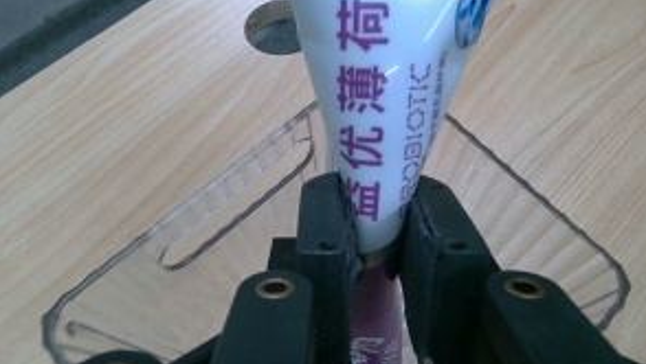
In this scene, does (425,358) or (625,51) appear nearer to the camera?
(425,358)

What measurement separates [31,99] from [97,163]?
0.223 ft

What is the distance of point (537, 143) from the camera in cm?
25.6

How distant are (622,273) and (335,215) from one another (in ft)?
0.26

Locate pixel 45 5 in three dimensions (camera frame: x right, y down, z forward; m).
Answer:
(-0.703, -0.448, 1.204)

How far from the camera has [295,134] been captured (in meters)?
0.13

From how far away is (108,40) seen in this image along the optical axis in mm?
304

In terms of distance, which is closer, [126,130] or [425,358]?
[425,358]

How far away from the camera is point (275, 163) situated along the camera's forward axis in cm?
13.1

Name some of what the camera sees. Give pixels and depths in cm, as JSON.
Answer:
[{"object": "tube", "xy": [390, 64], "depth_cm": 7.1}]

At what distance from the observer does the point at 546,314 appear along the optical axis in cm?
6.5

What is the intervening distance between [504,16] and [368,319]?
26.6 centimetres

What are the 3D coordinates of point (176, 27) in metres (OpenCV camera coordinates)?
(-0.094, -0.100, 0.307)

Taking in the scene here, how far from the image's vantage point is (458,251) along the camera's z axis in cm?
7.6

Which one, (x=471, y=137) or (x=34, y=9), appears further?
(x=34, y=9)

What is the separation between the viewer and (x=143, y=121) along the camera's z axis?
0.27m

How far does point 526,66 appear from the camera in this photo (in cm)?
28.2

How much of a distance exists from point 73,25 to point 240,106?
1.11 m
